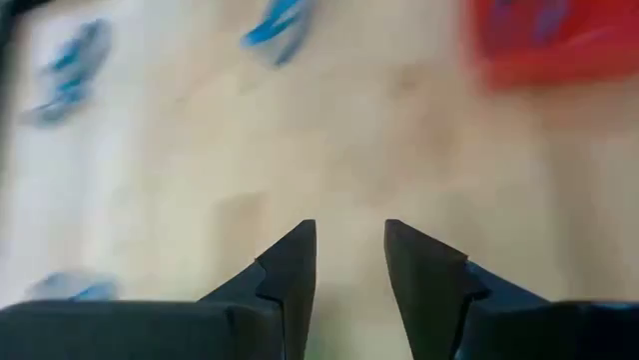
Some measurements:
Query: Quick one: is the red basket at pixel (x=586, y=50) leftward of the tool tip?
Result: no
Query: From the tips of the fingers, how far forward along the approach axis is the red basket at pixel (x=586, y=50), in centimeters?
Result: Around 8.4 cm forward.
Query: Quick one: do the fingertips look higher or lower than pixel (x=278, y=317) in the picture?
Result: In the picture, the fingertips appear higher than pixel (x=278, y=317).
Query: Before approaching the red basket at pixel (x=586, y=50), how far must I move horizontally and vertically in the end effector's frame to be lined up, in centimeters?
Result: It's 12.7 cm right and 6.3 cm up.
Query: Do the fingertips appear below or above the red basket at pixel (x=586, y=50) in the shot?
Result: The fingertips appear below the red basket at pixel (x=586, y=50) in the shot.
